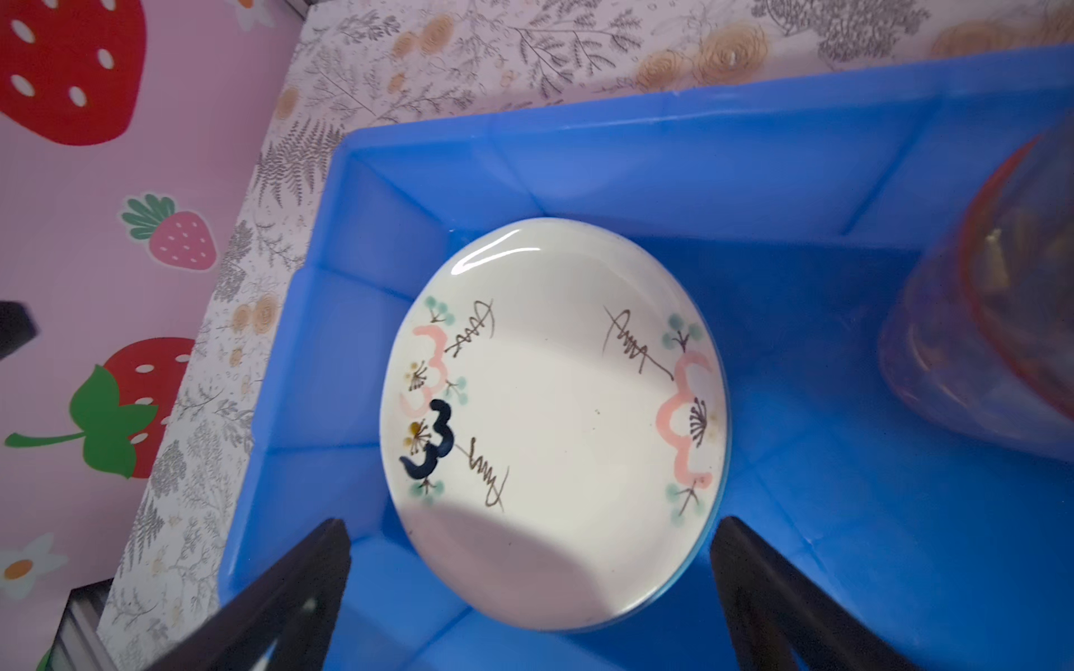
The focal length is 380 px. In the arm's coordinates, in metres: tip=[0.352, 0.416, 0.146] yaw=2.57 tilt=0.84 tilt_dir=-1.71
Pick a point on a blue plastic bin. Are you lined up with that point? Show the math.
Blue plastic bin: at (788, 187)
Going straight down, the gripper lands at: (616, 492)
Gap right in the picture ≈ 0.085 m
Gap up in the picture ≈ 0.115 m
Picture right, in the arm's axes = (cos(yaw), sin(yaw)) = (cos(2.57), sin(2.57)) = (-0.841, 0.541)
Picture up, in the arm's axes = (-sin(yaw), cos(yaw)) = (-0.541, -0.841)
Move = gap right · picture right + gap up · picture up = 0.085 · (-0.841, 0.541) + 0.115 · (-0.541, -0.841) = (-0.134, -0.051) m
Target = tip + move = (0.352, 0.416) + (-0.134, -0.051) = (0.218, 0.365) m
Length of the move = √((-0.134)² + (-0.051)²) = 0.143 m
Lined up (within 0.02 m)? 0.143 ≥ 0.02, so no
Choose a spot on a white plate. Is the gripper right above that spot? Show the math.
White plate: at (557, 376)
Going straight down, the gripper lands at: (616, 492)
Gap right in the picture ≈ -0.028 m
Gap up in the picture ≈ 0.055 m
Picture right, in the arm's axes = (cos(yaw), sin(yaw)) = (cos(2.57), sin(2.57)) = (-0.841, 0.541)
Picture up, in the arm's axes = (-sin(yaw), cos(yaw)) = (-0.541, -0.841)
Move = gap right · picture right + gap up · picture up = -0.028 · (-0.841, 0.541) + 0.055 · (-0.541, -0.841) = (-0.006, -0.061) m
Target = tip + move = (0.352, 0.416) + (-0.006, -0.061) = (0.346, 0.355) m
Length of the move = √((-0.006)² + (-0.061)²) = 0.061 m
Lined up (within 0.02 m)? 0.061 ≥ 0.02, so no
